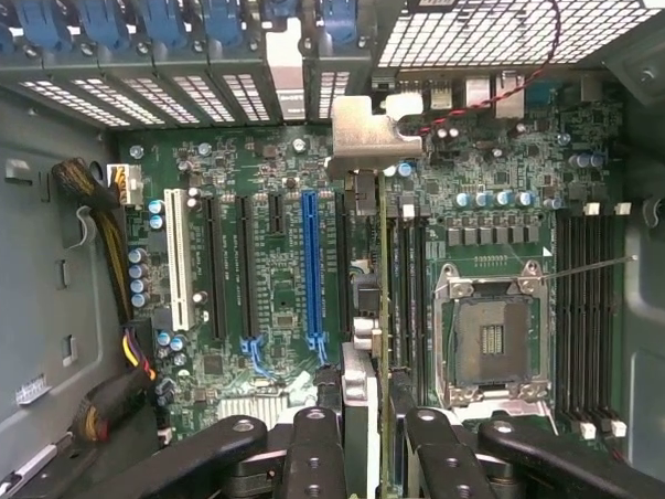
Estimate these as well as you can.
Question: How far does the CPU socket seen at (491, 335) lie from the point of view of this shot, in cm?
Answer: 28.2

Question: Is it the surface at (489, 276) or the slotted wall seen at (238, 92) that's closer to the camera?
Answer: slotted wall seen at (238, 92)

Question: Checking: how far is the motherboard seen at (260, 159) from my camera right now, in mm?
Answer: 271

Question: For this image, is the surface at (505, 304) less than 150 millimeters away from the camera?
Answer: no

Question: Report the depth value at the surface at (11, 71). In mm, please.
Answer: 160

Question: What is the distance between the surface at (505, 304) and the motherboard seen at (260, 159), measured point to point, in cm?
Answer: 18.2

